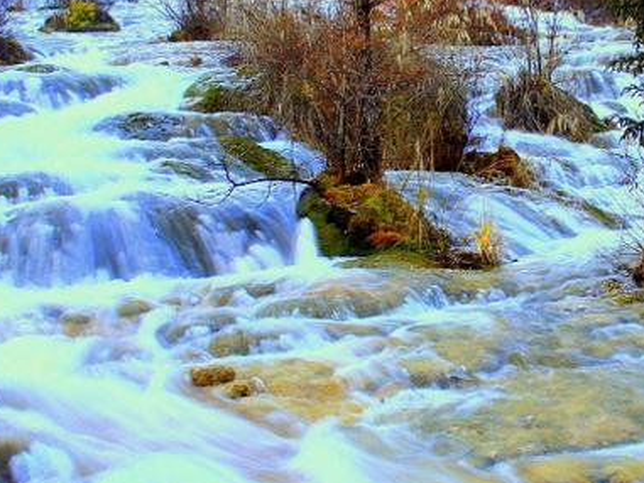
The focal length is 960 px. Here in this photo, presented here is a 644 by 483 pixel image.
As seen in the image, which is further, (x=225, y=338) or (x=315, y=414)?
(x=225, y=338)

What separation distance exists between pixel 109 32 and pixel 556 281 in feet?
50.0

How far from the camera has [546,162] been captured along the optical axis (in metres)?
10.0

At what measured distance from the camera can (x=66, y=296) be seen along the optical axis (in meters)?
6.26

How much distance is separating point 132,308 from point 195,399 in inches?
63.1

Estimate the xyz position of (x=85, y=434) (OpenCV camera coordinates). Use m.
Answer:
(-0.97, 0.79, 3.94)

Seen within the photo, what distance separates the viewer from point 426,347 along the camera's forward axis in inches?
195

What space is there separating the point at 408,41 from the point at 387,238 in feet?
8.47

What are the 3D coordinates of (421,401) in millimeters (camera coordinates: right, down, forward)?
(436, 699, 4244)

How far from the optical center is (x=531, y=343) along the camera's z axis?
5.03m

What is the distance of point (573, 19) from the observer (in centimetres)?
1743

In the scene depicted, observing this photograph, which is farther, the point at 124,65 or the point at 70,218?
the point at 124,65

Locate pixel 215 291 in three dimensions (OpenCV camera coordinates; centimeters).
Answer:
(-69, 32, 622)

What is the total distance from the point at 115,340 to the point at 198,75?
25.8ft

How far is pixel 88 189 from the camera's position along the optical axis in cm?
838

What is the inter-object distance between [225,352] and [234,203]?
2.83 metres

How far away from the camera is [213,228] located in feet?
24.1

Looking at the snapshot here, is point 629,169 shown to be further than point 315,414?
Yes

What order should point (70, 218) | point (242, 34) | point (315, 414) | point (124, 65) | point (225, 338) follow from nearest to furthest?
point (315, 414), point (225, 338), point (70, 218), point (242, 34), point (124, 65)

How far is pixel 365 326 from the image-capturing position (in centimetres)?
535

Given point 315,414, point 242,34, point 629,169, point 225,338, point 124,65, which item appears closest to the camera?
point 315,414

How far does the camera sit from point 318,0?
33.1ft

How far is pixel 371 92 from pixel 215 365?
11.8 feet
